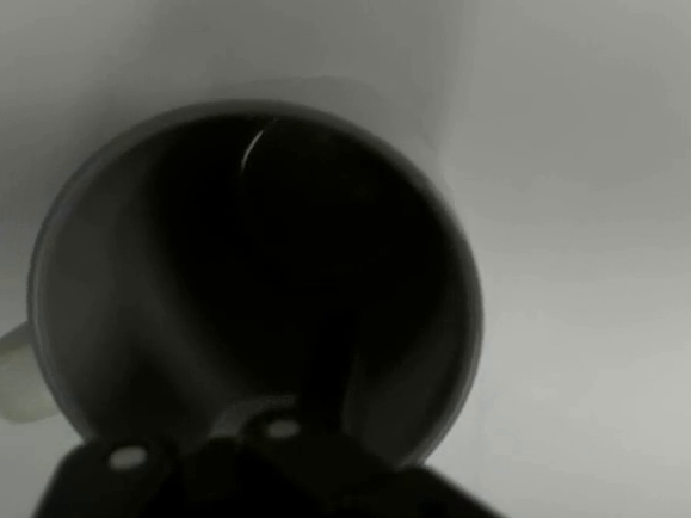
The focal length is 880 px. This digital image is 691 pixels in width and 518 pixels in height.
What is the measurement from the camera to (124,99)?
27.5 cm

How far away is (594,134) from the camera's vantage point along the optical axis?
26.4 cm

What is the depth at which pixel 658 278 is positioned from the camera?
0.908 feet

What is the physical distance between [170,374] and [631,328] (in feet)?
0.511

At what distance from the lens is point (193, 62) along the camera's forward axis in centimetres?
26.9

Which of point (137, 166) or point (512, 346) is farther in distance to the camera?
point (512, 346)

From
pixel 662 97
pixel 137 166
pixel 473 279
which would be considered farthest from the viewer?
pixel 662 97

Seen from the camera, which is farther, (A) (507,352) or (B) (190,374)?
(A) (507,352)

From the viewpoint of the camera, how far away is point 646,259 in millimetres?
275

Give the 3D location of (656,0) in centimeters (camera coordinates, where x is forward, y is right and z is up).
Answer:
(25.0, 9.2, 7.7)

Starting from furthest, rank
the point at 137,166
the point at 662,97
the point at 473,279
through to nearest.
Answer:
the point at 662,97 → the point at 137,166 → the point at 473,279

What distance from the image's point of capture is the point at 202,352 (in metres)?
0.219

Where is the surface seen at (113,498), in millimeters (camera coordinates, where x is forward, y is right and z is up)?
(105, -26, -27)

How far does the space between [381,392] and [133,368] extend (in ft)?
0.177

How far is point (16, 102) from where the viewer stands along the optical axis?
0.278 metres

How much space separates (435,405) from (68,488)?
81 millimetres

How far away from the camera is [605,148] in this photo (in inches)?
10.43

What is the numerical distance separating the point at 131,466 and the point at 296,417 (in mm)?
22

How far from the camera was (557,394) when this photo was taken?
29.3cm

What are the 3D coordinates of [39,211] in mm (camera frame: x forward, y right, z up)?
(289, -95, 15)

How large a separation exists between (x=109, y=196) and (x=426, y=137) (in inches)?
4.56

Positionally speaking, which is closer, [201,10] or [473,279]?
[473,279]
